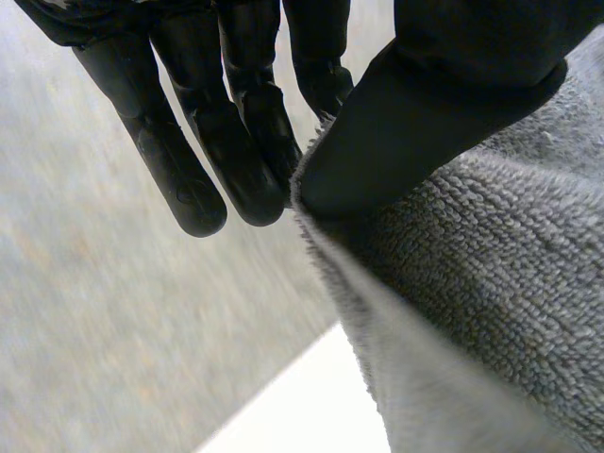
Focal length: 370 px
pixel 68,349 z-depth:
22.9 inches
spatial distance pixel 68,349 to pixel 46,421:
4.3 inches
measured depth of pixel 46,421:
22.4 inches
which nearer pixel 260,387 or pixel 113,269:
pixel 113,269
